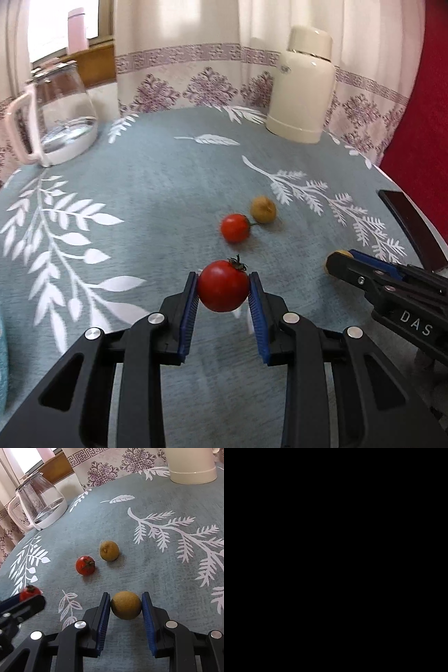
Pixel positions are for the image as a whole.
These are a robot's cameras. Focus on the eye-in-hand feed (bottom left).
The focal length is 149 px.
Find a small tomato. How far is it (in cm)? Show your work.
Pixel: (84, 565)
Opposite edges: (85, 555), (85, 576)
Size in pixels = 576 − 555 = 21 px
Real size ≈ 2.8 cm
Distance = focal length × real size / size in pixels = 149 × 2.8 / 21 = 19.9 cm
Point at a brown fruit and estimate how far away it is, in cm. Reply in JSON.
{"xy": [125, 605], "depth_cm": 11.2}
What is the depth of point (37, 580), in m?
0.245
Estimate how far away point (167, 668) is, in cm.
8.9
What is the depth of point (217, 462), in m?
0.334
